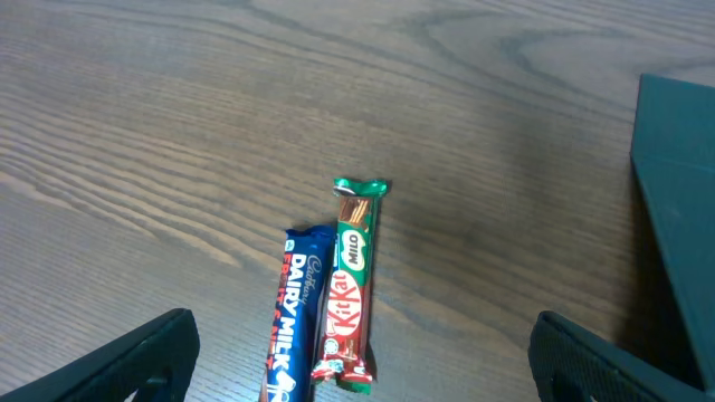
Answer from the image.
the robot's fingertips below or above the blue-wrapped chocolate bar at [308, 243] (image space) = below
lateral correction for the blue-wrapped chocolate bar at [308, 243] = left
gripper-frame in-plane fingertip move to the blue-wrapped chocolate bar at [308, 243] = 3.5 cm to the left; 6.4 cm down
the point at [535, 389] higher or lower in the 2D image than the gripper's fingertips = lower
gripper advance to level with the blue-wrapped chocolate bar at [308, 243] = 14.1 cm
